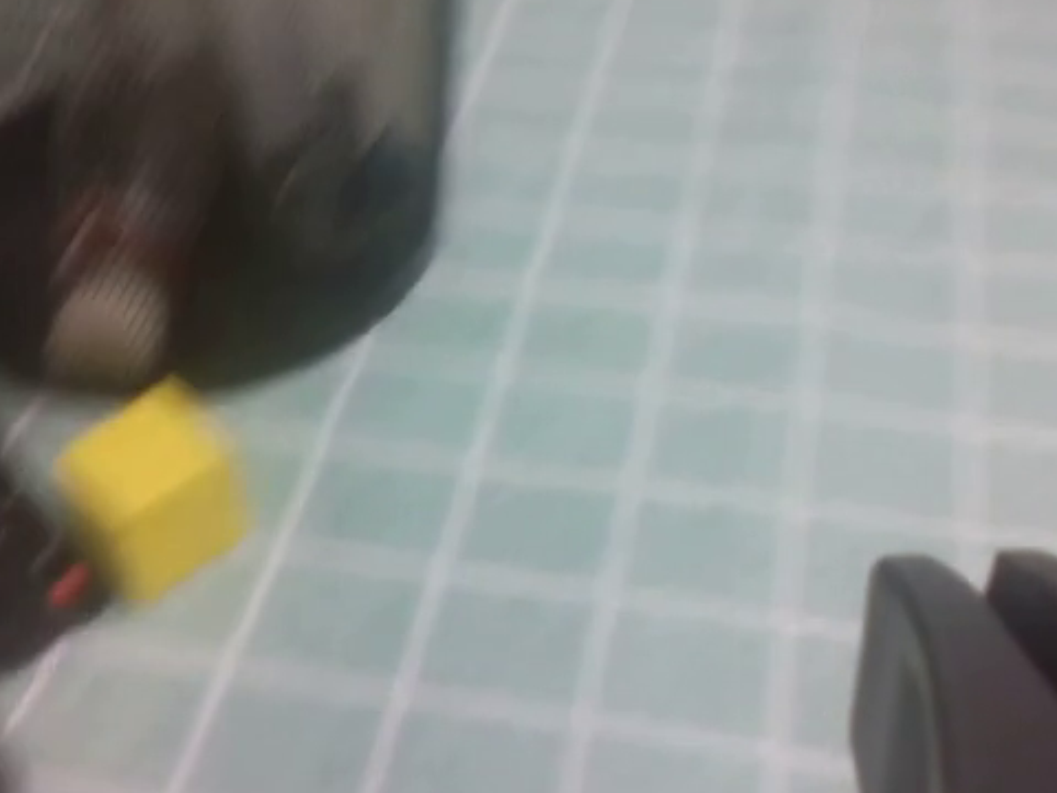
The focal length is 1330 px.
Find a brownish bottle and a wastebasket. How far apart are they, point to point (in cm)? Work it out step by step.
Brownish bottle: at (122, 247), depth ~ 38.5 cm
Wastebasket: at (214, 100), depth ~ 35.5 cm
Offset in the image plane ~ 4.8 cm
Depth offset = 38.5 - 35.5 = 3.0 cm
Distance = sqrt(offset in the image plane**2 + depth offset**2) = sqrt(4.8**2 + 3.0**2) = 5.7 cm
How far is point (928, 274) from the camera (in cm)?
46.7
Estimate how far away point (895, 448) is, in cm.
41.3
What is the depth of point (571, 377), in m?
0.44
